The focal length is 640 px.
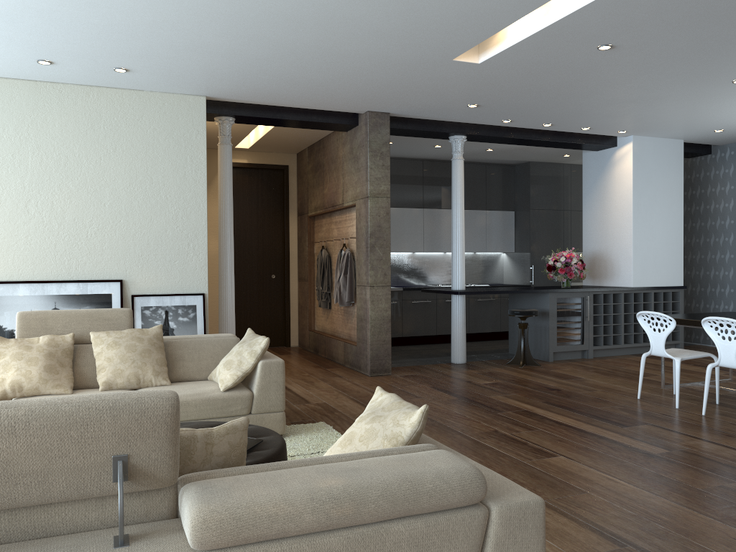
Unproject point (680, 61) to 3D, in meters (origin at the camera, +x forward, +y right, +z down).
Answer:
(5.49, 2.69, -1.85)

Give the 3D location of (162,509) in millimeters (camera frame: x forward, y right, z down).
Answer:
(1697, -546, 621)

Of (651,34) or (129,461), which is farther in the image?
(651,34)

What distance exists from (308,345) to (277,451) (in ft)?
20.6

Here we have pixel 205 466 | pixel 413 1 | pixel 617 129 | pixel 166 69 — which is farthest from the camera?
pixel 617 129

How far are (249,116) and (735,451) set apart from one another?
5465mm

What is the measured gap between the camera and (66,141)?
19.7 ft

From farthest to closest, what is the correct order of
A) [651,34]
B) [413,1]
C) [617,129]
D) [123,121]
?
[617,129]
[123,121]
[651,34]
[413,1]

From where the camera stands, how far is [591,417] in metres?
5.23

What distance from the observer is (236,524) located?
1.50 meters

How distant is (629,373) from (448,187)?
14.8 ft

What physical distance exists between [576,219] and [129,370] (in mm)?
8623

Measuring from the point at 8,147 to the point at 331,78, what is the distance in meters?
3.03

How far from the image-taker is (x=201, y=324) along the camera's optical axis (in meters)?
6.44

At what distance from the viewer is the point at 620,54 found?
5.29 meters

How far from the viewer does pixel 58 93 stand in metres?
5.99

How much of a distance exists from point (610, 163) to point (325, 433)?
6.32 meters

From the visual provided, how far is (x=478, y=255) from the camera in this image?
11272 millimetres

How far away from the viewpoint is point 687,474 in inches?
150

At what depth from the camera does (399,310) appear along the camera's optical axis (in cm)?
985

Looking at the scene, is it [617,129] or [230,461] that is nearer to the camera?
[230,461]

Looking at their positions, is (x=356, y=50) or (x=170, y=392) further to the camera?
(x=356, y=50)

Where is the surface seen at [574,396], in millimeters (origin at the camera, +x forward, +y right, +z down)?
(6064, 1966, 1145)
